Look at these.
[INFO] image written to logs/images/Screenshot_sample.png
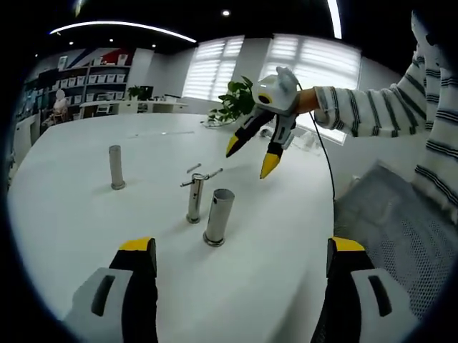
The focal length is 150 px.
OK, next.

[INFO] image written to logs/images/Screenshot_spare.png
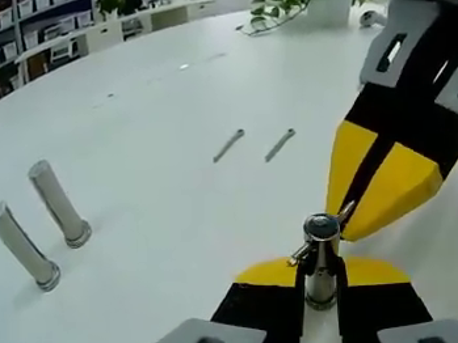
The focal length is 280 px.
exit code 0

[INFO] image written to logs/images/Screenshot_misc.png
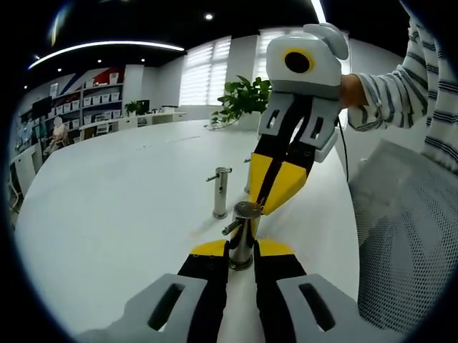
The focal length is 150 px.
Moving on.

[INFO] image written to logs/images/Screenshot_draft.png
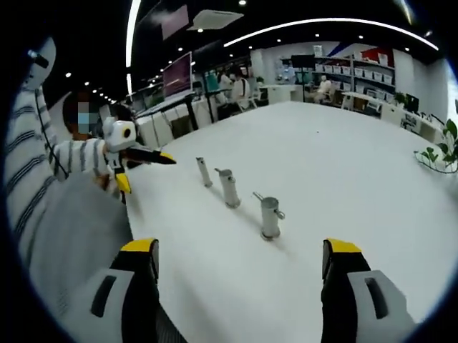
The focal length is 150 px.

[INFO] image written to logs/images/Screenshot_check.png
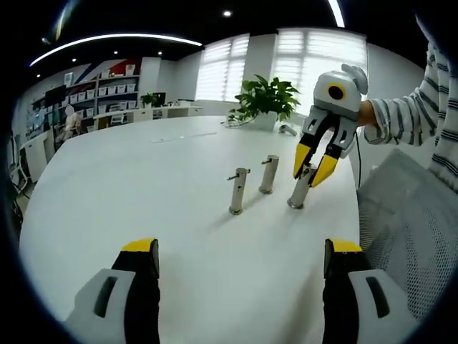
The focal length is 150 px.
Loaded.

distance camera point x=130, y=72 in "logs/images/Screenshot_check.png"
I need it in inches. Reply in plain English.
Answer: Roughly 119.1 inches.
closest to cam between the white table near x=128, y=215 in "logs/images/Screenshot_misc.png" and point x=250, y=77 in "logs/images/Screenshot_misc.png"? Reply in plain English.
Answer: I'd say the white table near x=128, y=215 in "logs/images/Screenshot_misc.png".
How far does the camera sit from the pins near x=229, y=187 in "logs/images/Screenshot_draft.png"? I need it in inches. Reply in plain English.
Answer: Roughly 8.8 inches from the viewpoint.
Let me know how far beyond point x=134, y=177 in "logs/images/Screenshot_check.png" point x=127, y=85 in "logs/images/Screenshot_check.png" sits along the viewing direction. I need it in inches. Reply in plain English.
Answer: About 115.8 inches further away.
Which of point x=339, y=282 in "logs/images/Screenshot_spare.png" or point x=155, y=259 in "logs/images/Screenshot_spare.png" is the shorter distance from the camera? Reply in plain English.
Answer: Pretty sure it's point x=339, y=282 in "logs/images/Screenshot_spare.png".
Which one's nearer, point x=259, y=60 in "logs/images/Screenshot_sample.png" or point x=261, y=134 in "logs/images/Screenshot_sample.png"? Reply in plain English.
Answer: Point x=261, y=134 in "logs/images/Screenshot_sample.png" is closer.
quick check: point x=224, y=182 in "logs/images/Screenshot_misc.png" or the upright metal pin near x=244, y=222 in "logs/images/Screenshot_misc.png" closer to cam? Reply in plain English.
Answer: Should be the upright metal pin near x=244, y=222 in "logs/images/Screenshot_misc.png".
